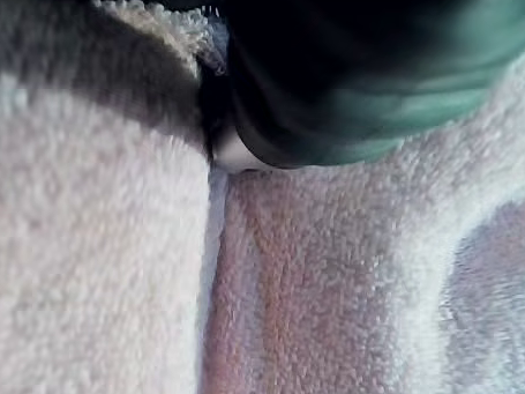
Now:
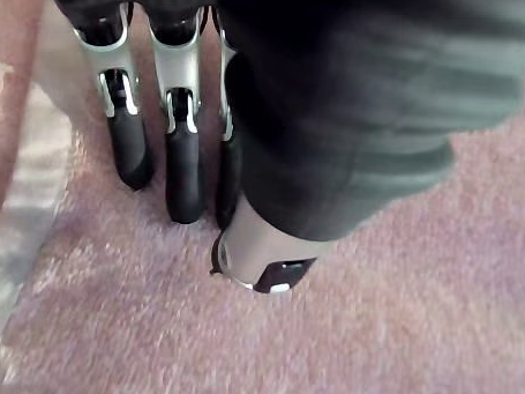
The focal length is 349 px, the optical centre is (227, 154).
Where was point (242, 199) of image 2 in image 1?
on the gripper
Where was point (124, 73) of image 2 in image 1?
moved
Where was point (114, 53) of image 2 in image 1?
moved
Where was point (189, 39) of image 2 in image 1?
moved
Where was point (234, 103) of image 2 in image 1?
on the gripper
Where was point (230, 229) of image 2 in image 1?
on the gripper
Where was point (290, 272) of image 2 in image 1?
on the gripper
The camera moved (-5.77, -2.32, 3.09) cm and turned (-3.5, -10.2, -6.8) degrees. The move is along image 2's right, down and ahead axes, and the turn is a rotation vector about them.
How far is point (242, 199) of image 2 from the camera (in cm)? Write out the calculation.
Same point in image 1: it moves with the camera, so can't triangulate
Depth ≈ 8.3 cm
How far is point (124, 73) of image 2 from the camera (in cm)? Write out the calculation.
Same point in image 1: it moved, so can't triangulate
Depth ≈ 13.0 cm
